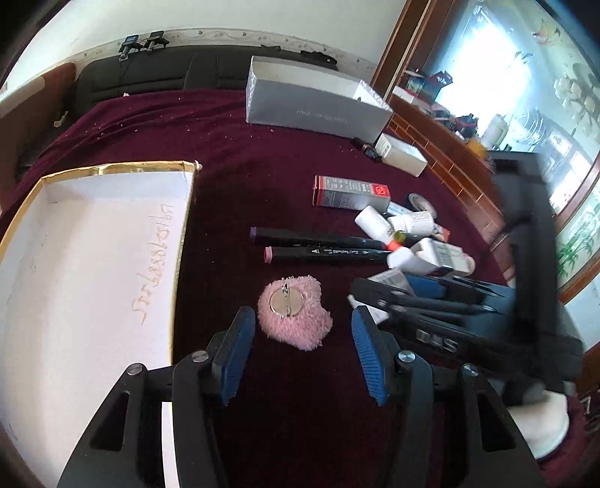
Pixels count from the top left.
The point at (317, 62) is at a depth of 1114 mm.
The camera is separated from the point at (315, 214) by 260 mm.
Relative to the camera, the pink fluffy badge at (296, 319) sits at a depth of 151 mm.
Relative to the camera, the point at (343, 186) is deeper than the point at (207, 235) by 57 mm.
The range from the camera to the point at (435, 378) is 66 mm.
Along the camera's viewing axis, the point at (488, 235) is 748 mm out.
